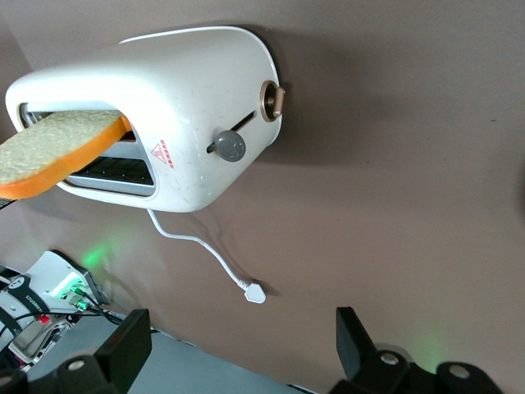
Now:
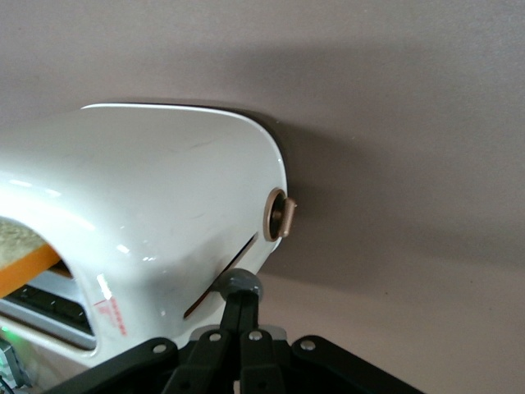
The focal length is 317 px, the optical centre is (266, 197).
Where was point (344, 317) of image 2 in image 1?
[339, 189]
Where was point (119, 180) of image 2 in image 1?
[155, 65]
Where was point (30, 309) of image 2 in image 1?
[110, 179]
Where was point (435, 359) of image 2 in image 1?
[411, 213]
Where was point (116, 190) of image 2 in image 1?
[155, 71]
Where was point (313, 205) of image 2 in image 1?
[302, 96]
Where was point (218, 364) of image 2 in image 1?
on the gripper
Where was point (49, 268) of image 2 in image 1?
[121, 138]
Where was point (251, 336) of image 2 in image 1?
on the gripper
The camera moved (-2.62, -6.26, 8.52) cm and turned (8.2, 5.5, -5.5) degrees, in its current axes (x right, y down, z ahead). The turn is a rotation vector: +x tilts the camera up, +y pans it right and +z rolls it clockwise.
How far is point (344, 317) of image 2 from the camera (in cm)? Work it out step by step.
Match in image 1: (339, 189)
Lens distortion: small
With the camera's turn undone = (339, 189) rotated by (-8.2, -5.5, 5.5) degrees = (306, 240)
Disparity in y = 240 - 317 = -77 px
Pixels from centre = 240 - 197 = 43 px
Depth = (focal length * move down - pixels from centre * move ahead) / disparity = (317 * (-6.26) - 43 * 8.52) / (-77) = (-1984.42 - 366.36) / (-77) = -2350.78 / (-77) = 30.5 cm
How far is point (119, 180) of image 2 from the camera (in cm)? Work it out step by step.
Match in image 1: (155, 65)
Lens distortion: small
With the camera's turn undone = (155, 65) rotated by (-8.2, -5.5, 5.5) degrees = (137, 101)
Disparity in y = 101 - 180 = -79 px
Pixels from centre = 101 - 197 = -96 px
Depth = (focal length * move down - pixels from centre * move ahead) / disparity = (317 * (-6.26) - (-96) * 8.52) / (-79) = (-1984.42 - (-817.92)) / (-79) = -1166.5 / (-79) = 14.8 cm
